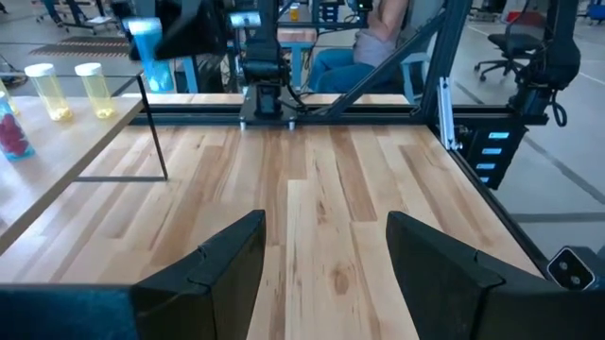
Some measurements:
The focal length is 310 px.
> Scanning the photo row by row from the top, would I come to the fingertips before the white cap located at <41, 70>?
no
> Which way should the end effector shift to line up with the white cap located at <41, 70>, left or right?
left
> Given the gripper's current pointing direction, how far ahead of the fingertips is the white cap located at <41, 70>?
0.263 meters
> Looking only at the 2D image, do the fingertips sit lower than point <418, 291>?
no
